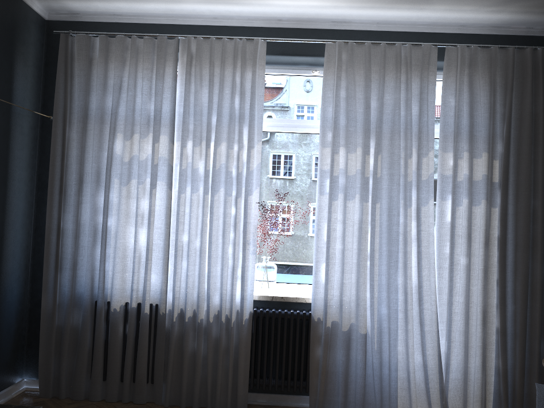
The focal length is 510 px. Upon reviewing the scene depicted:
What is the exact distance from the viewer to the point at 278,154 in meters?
4.21

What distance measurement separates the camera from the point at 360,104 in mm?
3822

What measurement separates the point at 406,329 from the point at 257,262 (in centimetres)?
127

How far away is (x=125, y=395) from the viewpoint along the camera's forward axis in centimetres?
376

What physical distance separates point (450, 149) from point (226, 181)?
1684 mm

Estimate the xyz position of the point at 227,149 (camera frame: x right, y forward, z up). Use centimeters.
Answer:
(-33, 381, 41)

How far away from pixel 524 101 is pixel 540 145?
35 cm

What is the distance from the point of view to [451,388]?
145 inches

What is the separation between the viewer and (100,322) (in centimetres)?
379

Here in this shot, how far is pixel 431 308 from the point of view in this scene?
3.68m

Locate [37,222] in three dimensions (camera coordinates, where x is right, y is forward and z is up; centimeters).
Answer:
(-186, 404, -14)

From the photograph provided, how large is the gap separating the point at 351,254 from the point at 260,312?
0.80 metres

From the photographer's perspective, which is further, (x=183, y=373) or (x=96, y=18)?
(x=96, y=18)

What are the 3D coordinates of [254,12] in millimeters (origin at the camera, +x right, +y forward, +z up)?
(-132, 3911, 1468)

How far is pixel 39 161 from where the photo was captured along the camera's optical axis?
4.06 metres

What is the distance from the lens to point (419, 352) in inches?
145

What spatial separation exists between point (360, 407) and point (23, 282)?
272 centimetres

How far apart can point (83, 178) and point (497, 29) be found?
3.40 m

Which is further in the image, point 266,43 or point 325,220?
point 266,43

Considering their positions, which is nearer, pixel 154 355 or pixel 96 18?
pixel 154 355

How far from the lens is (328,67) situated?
3.84 meters
